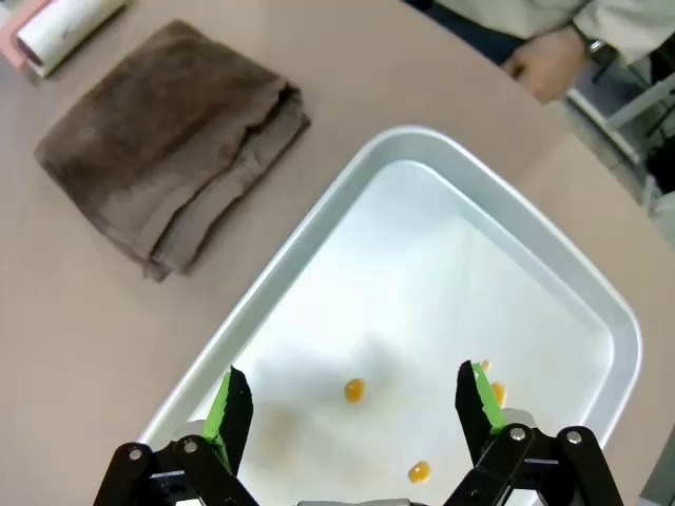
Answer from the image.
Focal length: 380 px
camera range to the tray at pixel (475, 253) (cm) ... 26.9
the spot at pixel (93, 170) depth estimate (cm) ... 23.5
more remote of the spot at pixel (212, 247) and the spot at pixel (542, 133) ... spot at pixel (542, 133)
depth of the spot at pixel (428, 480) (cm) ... 23.7
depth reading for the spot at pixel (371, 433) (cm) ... 23.8
